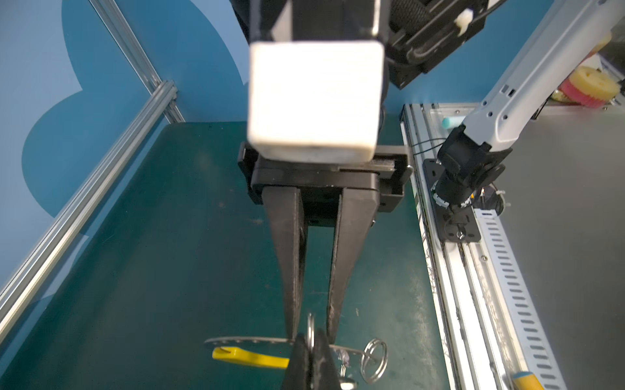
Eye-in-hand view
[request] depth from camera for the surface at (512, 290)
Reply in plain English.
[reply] Seen from the camera, the surface at (512, 290) lies at a depth of 35.9 cm.
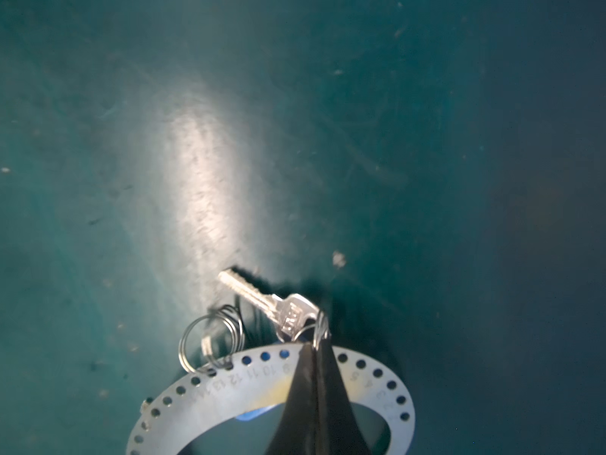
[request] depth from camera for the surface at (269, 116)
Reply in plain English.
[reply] Seen from the camera, the surface at (269, 116) lies at a depth of 10.9 cm.
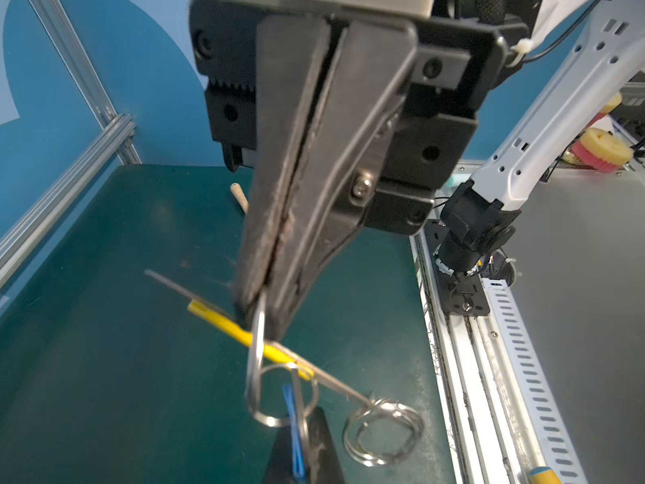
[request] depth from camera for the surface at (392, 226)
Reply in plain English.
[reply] Seen from the camera, the surface at (392, 226) lies at a depth of 12.3 cm.
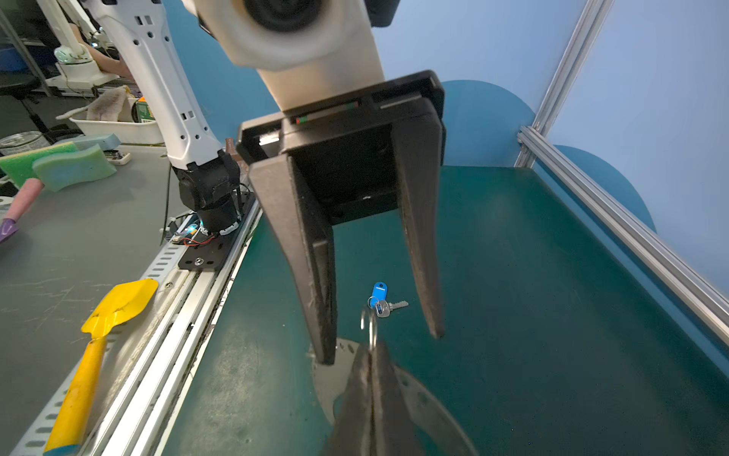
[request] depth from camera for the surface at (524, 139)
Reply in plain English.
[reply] Seen from the camera, the surface at (524, 139) lies at a depth of 72.3 cm.
